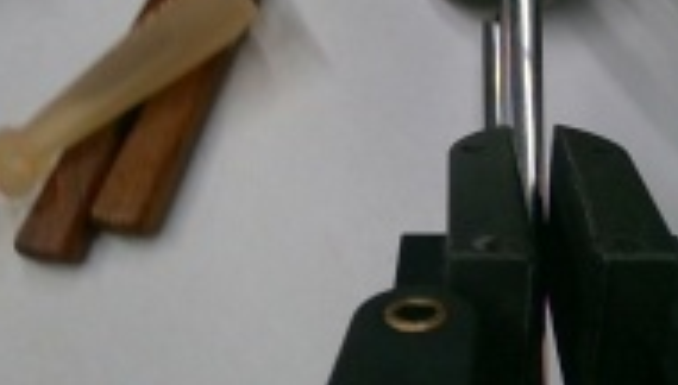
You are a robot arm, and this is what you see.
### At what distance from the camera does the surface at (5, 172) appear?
Approx. 8.1 inches.

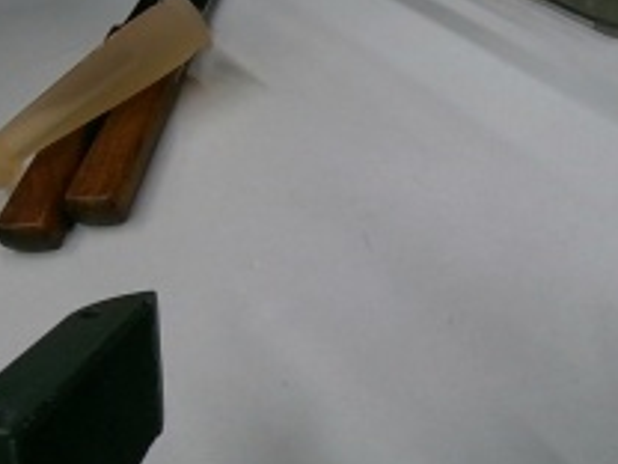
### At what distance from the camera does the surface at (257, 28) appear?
Approx. 9.4 inches.

